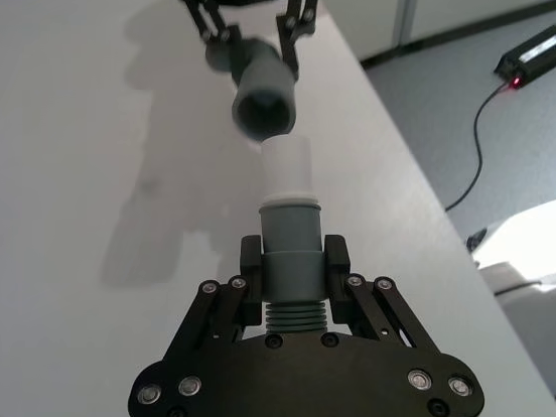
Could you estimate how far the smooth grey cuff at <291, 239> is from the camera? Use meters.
It's roughly 0.153 meters from the lens.
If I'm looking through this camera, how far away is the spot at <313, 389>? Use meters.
Around 0.096 meters.
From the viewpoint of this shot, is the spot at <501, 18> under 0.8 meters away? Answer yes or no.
No
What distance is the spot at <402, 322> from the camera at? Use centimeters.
Estimated at 12.7 centimeters.
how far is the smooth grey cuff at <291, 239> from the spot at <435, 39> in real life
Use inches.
Just about 55.3 inches.
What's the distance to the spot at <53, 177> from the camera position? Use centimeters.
30.8 centimeters.
